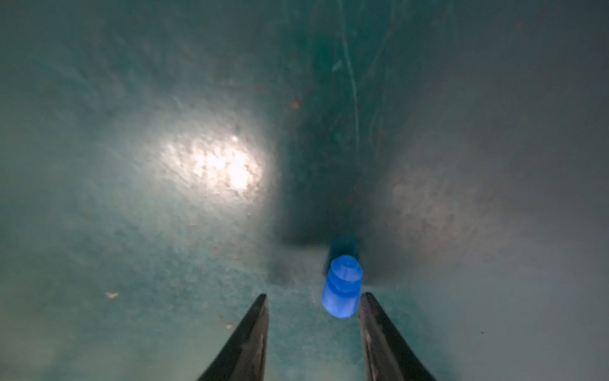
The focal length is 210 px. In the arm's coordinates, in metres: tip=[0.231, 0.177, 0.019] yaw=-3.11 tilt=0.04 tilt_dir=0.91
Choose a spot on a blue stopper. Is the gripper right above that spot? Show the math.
Blue stopper: pixel (343, 281)
Spot straight below the gripper: (313, 288)
Error right in the image ≈ 0.013 m
Error up in the image ≈ 0.017 m
Image right, in the arm's axes = (cos(yaw), sin(yaw)) = (cos(-3.11), sin(-3.11)) = (-1.000, -0.032)
Image up, in the arm's axes = (-sin(yaw), cos(yaw)) = (0.032, -1.000)
Move = error right · image right + error up · image up = 0.013 · (-1.000, -0.032) + 0.017 · (0.032, -1.000) = (-0.012, -0.017) m
Goal = tip + move = (0.231, 0.177) + (-0.012, -0.017) = (0.219, 0.160) m
Length of the move = √((-0.012)² + (-0.017)²) = 0.021 m
Lined up (within 0.02 m)? 0.021 ≥ 0.02, so no
